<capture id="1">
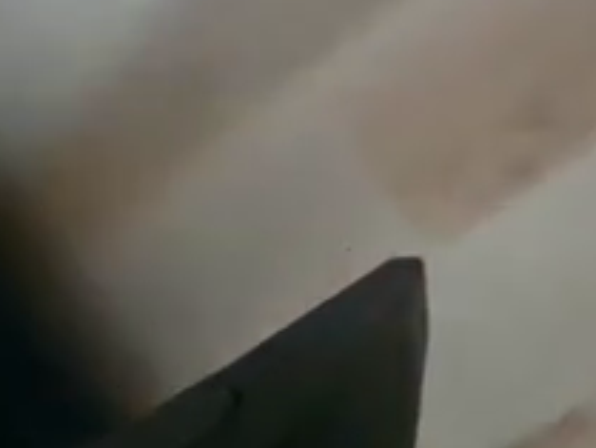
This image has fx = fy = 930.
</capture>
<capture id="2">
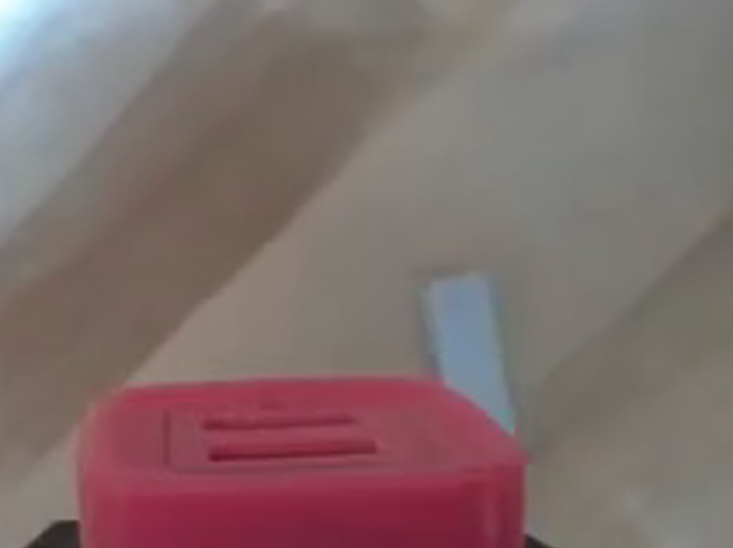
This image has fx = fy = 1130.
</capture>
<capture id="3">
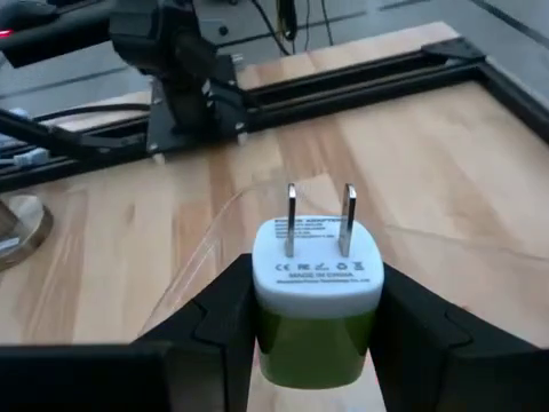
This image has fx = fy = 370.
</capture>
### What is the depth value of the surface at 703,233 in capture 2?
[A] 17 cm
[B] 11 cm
A

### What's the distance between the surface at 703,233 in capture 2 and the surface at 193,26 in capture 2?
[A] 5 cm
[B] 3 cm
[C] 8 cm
C

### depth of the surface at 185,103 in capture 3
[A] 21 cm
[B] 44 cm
B

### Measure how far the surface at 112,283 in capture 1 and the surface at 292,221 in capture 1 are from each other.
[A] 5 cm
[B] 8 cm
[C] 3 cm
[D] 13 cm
A

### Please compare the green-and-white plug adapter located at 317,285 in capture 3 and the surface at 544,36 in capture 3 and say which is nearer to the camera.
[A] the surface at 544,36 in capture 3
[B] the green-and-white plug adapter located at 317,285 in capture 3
B

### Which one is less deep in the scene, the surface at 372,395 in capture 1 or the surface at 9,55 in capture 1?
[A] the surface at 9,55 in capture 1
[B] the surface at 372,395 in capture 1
B

